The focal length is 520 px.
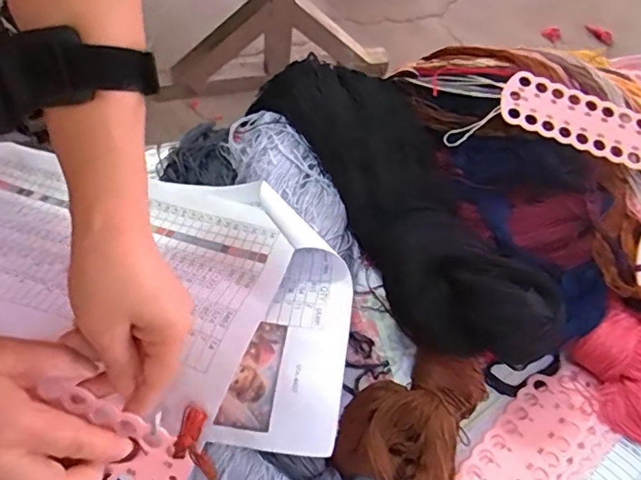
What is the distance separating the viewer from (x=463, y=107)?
47.7 cm

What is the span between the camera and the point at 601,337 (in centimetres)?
39.9

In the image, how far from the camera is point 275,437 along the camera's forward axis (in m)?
0.322

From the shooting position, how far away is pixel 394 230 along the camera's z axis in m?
0.415

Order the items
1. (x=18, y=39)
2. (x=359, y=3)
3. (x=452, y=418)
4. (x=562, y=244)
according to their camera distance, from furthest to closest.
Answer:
(x=359, y=3) > (x=562, y=244) > (x=452, y=418) > (x=18, y=39)

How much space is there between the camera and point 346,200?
17.84 inches

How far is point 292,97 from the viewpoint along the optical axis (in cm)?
47.5

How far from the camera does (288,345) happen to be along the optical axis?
1.134 feet

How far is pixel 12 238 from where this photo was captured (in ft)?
1.341

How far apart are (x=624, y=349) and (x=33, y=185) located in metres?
0.495

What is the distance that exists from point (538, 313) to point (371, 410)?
14.1cm

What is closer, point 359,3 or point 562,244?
point 562,244

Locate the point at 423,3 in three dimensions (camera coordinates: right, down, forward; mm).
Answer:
(303, -688, 1469)

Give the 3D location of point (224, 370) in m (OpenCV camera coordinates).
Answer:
(-0.060, 0.083, 0.339)

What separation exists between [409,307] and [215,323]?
15.2cm

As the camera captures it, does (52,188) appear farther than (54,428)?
Yes

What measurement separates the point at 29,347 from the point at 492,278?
284 mm

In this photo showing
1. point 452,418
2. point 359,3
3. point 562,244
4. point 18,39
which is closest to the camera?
point 18,39

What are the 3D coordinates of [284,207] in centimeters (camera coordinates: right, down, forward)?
(-2.6, -2.6, 40.4)

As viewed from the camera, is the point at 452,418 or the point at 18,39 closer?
the point at 18,39

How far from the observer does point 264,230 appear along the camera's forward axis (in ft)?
1.290

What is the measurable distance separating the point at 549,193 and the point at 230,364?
30.1cm
